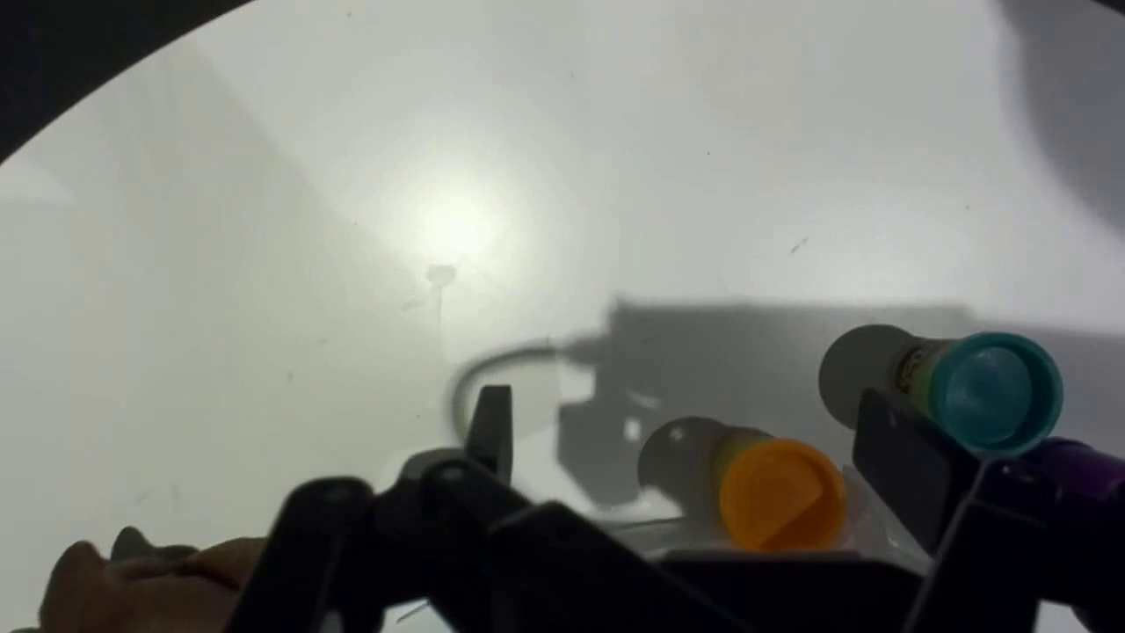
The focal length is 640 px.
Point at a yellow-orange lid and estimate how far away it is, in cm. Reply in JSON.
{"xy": [783, 482], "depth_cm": 26.4}
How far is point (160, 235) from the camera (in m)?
0.319
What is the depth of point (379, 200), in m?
0.316
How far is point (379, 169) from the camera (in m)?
0.316
